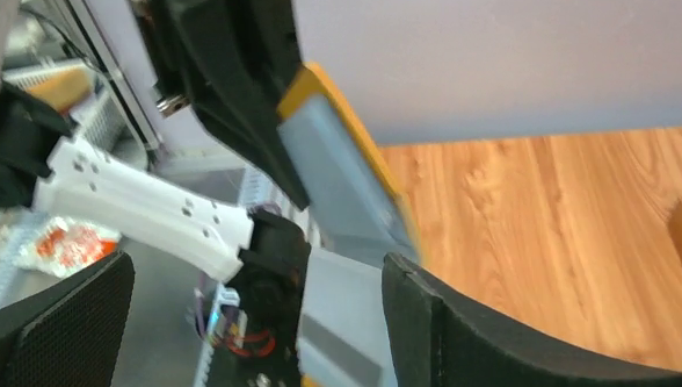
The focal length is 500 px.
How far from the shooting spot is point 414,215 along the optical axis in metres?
0.667

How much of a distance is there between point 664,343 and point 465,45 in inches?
15.57

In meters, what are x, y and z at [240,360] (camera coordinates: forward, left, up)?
(0.551, 0.114, -0.188)

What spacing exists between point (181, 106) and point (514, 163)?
54.0 cm

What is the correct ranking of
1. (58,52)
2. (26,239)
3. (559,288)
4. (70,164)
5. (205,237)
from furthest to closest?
(58,52)
(26,239)
(559,288)
(205,237)
(70,164)

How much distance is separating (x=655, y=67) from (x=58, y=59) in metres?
1.073

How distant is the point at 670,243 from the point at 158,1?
0.603m

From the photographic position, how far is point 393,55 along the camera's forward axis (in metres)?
0.683

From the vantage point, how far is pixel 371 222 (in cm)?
19.1

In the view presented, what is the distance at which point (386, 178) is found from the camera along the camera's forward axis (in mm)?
182

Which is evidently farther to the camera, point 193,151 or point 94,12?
point 193,151

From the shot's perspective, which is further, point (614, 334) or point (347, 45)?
point (347, 45)

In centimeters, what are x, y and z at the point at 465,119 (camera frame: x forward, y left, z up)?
(75.0, -17.7, 10.7)

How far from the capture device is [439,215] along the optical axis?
66.2 centimetres

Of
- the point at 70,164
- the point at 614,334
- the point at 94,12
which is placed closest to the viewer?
the point at 70,164

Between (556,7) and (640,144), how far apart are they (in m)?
0.216

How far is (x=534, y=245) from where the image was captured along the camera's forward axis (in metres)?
0.613

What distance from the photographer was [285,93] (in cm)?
23.1

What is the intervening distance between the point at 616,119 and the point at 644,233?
199 mm

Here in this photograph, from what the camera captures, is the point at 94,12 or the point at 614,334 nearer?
the point at 614,334

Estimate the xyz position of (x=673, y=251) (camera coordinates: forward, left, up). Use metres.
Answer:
(0.585, -0.356, -0.063)

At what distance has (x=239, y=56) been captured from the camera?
0.214 meters

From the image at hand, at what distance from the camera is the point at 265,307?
1.653 ft
